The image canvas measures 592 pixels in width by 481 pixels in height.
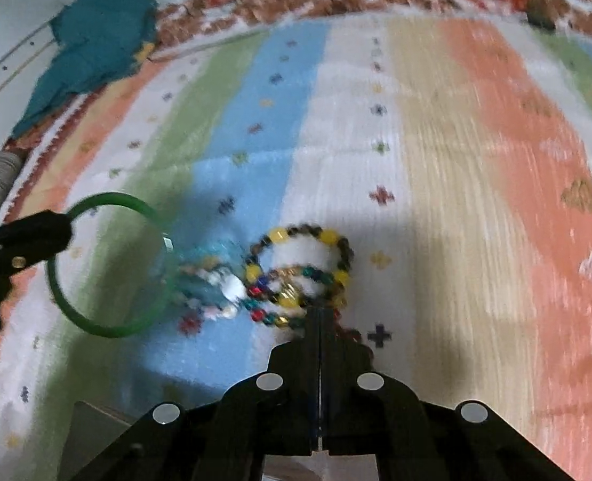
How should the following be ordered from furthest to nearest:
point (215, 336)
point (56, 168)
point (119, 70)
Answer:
point (119, 70), point (56, 168), point (215, 336)

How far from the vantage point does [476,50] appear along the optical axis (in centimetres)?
37.8

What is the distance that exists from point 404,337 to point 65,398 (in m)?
0.292

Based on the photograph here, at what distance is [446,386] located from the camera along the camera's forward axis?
17.1 cm

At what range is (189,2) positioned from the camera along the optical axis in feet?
2.440

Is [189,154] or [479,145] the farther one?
[189,154]

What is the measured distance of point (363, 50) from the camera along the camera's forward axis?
16.74 inches

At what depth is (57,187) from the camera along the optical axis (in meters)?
0.422

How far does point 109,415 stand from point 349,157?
28.1 cm

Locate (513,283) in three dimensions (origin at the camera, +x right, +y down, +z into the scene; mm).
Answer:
(154, 31, 195)

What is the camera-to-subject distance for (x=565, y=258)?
19.1 centimetres

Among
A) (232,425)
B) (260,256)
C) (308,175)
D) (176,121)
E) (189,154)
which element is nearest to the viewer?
(232,425)

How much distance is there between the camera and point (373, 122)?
0.317 meters

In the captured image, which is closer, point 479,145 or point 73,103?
point 479,145

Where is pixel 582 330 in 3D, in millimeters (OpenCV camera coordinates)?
(202, 66, 161)

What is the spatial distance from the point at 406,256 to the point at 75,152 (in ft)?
1.822

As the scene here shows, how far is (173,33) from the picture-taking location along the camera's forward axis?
0.689 m

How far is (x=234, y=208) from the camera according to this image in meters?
0.298

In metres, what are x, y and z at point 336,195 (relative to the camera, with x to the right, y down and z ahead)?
(0.034, -0.038, 0.274)

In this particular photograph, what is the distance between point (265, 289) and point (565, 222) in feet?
0.835

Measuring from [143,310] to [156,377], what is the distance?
62mm

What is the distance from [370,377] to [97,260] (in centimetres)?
32.0

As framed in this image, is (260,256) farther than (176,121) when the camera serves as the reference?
No
